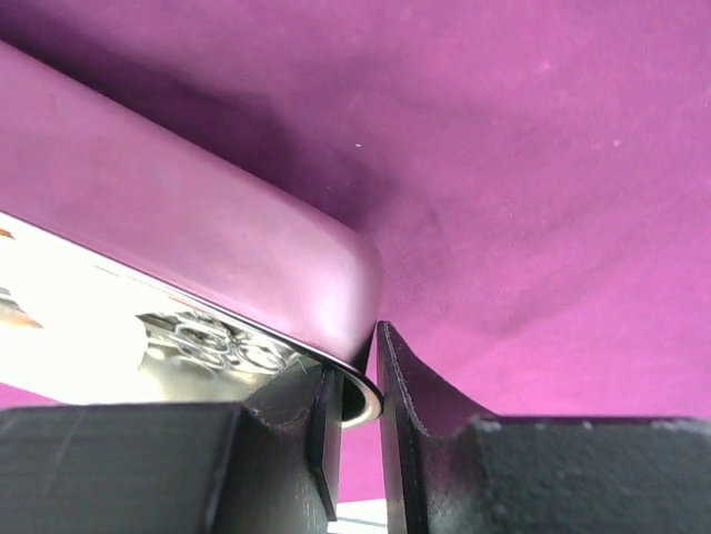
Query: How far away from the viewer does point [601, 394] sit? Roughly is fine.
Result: 25 centimetres
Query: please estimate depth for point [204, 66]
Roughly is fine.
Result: 14 centimetres
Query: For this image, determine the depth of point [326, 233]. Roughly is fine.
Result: 12 centimetres
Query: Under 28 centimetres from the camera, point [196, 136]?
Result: yes
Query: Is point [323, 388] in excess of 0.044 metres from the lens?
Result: yes
